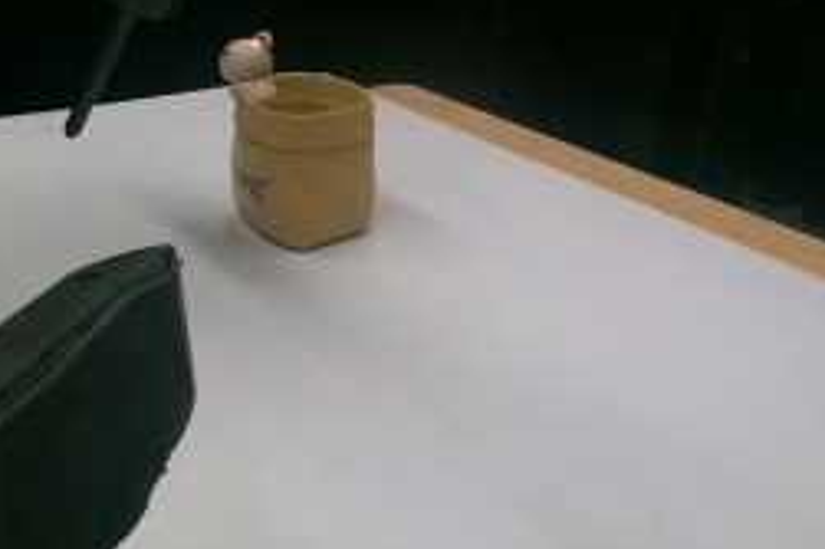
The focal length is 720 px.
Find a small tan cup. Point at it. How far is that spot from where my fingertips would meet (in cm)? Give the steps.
Where the fingertips would meet: pixel (528, 261), depth ≈ 11.2 cm
Small tan cup: pixel (300, 149), depth ≈ 36.1 cm
Forward = object depth - fingertip depth = 36.1 - 11.2 = 24.9 cm
Right of the fingertips ≈ -9.5 cm
Down from the fingertips ≈ -4.2 cm
Total distance = √(forward² + right² + down²) = √(24.9² + (-9.5)² + (-4.2)²) = 27.0 cm
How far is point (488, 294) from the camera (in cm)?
36.3
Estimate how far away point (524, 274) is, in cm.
38.4
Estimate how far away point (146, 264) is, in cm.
8.0
